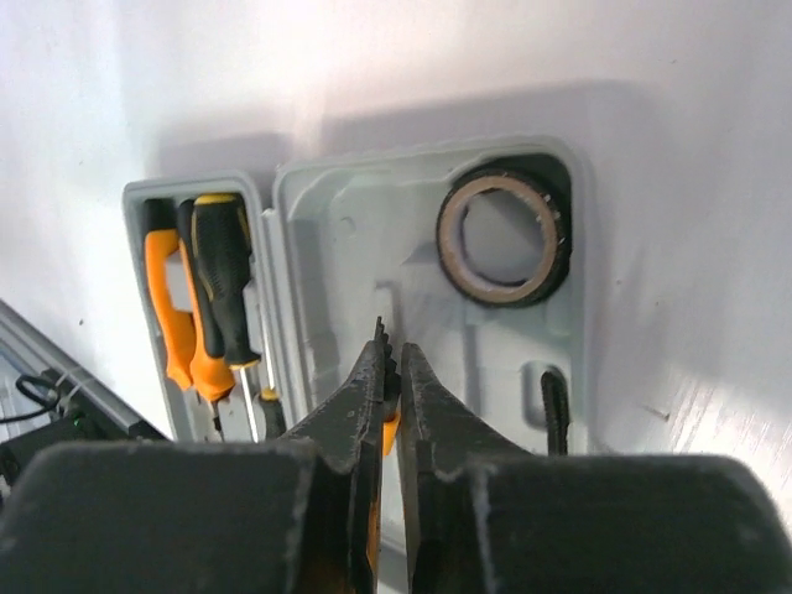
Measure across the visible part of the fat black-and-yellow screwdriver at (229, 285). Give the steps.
Physical size ≈ 12.2 cm
Opposite edges: (212, 194), (257, 433)
Size in the image = √((257 − 212)² + (433 − 194)²) = 243 px
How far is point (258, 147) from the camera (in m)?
0.223
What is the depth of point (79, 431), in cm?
41.6
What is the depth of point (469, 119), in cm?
16.0
